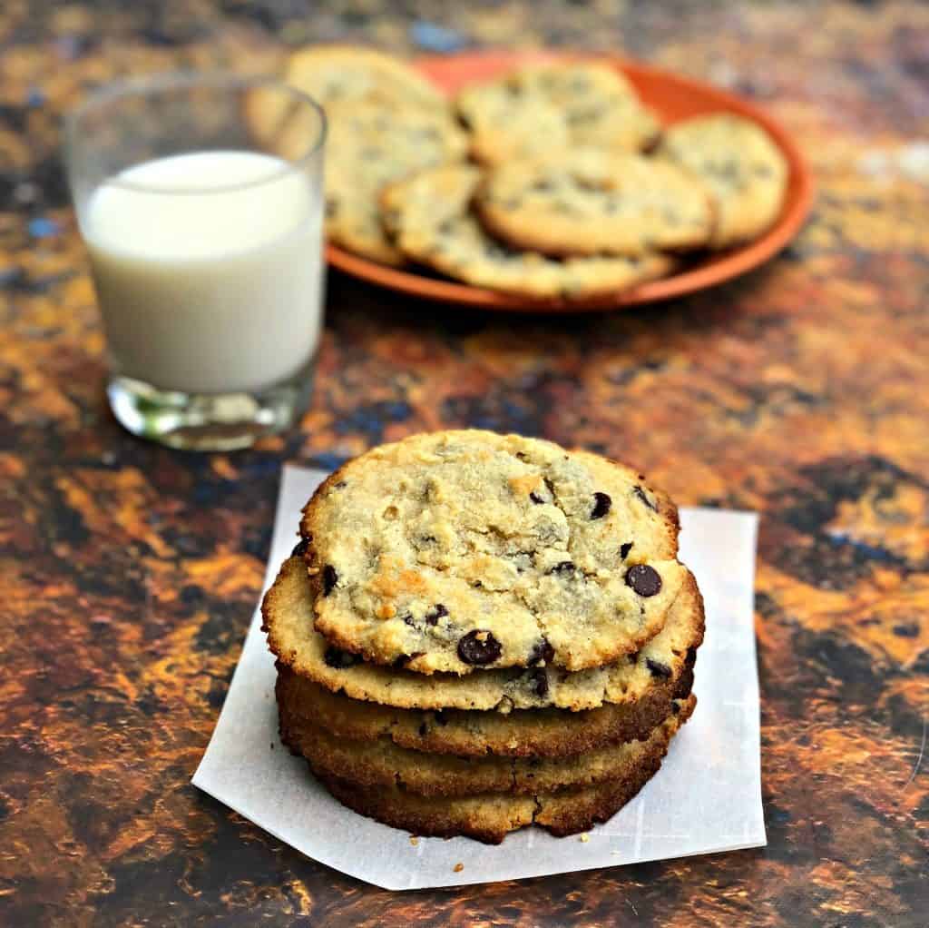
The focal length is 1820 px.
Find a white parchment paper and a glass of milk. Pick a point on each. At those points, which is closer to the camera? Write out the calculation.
White parchment paper: pixel (640, 829), depth ≈ 42.9 cm
Glass of milk: pixel (202, 252), depth ≈ 50.4 cm
Comparison: 42.9 < 50.4
Closer: white parchment paper
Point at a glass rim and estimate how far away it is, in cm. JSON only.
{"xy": [187, 83], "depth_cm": 54.7}
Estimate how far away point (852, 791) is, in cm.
44.4
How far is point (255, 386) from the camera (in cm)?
53.4
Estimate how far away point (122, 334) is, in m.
0.523
